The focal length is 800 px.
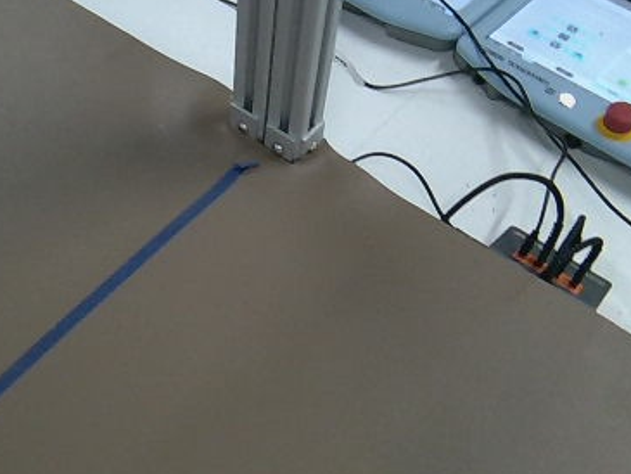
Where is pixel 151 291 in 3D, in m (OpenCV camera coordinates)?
(-0.107, 0.035, 0.512)

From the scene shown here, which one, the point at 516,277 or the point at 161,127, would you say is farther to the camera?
the point at 161,127

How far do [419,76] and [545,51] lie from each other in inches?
4.84

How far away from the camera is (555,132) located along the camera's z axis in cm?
78.3

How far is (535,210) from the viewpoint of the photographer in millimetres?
727

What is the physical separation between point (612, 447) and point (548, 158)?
351mm

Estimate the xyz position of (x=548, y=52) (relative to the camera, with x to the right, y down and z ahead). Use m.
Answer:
(0.226, -0.179, 0.824)

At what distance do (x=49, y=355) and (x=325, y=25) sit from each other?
26.7 cm

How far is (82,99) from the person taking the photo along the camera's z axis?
2.011 ft

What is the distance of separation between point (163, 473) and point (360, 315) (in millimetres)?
163

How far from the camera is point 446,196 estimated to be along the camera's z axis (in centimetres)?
73.1

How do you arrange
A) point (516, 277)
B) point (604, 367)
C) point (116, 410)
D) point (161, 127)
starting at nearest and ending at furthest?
1. point (116, 410)
2. point (604, 367)
3. point (516, 277)
4. point (161, 127)

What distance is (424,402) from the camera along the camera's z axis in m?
0.486

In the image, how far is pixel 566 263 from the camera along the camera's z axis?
63.2 cm

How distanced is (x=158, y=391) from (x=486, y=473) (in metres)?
0.196

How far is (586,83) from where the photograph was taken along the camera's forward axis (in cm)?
80.0

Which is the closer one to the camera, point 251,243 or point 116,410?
point 116,410

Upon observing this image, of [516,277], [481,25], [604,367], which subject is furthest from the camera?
[481,25]

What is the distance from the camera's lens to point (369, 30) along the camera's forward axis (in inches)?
33.99

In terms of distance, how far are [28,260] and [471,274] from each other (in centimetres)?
29.6

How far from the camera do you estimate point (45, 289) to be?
1.652 ft

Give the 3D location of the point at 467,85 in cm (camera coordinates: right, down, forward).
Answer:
(14.9, -14.9, 82.4)

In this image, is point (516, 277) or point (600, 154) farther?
point (600, 154)
